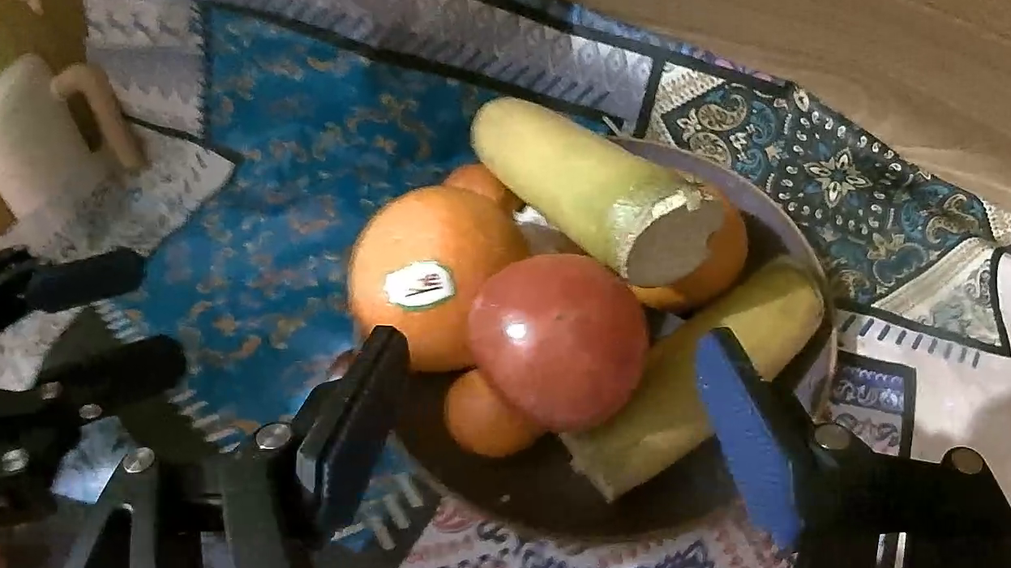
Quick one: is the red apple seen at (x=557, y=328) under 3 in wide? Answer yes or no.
yes

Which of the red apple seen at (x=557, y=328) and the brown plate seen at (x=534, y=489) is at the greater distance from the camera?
the brown plate

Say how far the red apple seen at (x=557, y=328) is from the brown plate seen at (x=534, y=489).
roughly 0.069 m

